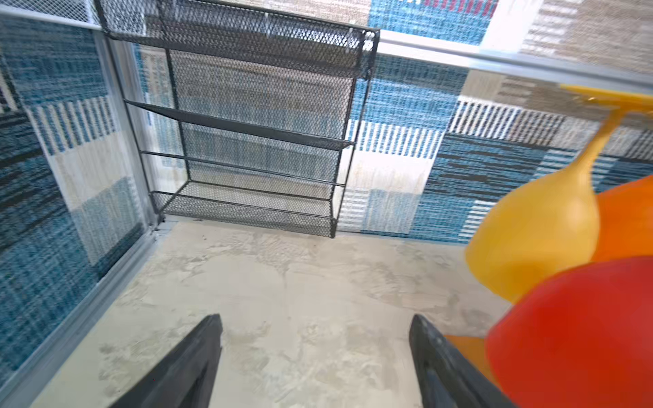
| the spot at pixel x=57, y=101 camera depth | 32 centimetres |
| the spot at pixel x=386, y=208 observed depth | 58 centimetres |
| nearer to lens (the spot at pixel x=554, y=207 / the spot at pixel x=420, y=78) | the spot at pixel x=554, y=207 |
